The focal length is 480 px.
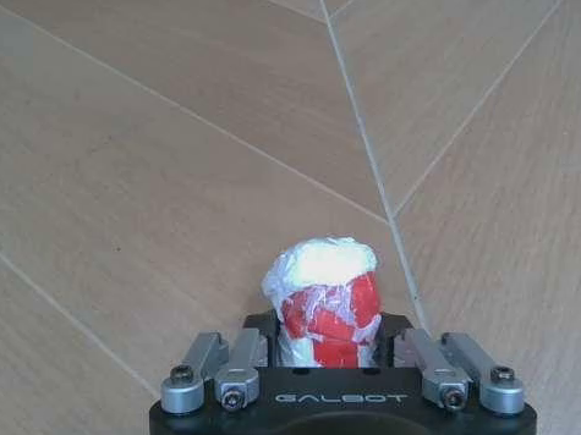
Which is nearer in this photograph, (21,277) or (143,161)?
(21,277)

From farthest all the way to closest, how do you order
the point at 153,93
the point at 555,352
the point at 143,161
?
the point at 153,93
the point at 143,161
the point at 555,352

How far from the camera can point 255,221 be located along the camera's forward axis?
0.904 ft

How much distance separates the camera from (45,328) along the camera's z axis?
24.0cm

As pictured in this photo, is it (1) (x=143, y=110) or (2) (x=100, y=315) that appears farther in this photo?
(1) (x=143, y=110)

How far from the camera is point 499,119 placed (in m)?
0.32

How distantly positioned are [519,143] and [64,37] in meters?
0.35

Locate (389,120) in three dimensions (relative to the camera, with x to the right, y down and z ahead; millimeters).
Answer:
(67, -65, 320)

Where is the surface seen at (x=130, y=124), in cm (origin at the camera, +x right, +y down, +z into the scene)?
(-10.8, -6.3, 32.5)

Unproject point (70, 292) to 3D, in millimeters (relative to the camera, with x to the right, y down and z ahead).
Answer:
(-115, 39, 251)

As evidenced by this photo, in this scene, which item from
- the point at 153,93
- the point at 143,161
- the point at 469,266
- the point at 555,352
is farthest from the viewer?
the point at 153,93

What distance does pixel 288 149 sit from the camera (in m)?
0.31

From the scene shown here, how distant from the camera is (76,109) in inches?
13.19

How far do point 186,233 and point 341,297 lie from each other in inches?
4.46

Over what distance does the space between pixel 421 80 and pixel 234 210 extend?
171mm

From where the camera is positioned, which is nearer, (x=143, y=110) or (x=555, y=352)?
(x=555, y=352)

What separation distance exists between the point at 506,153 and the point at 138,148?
0.23 meters

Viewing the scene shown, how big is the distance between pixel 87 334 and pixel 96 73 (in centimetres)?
20.8

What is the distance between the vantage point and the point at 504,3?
400 mm

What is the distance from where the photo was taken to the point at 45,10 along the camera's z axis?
0.41 m

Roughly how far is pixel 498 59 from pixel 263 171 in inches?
8.04

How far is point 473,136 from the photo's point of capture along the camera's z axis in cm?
31.0

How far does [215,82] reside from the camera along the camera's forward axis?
0.35 meters
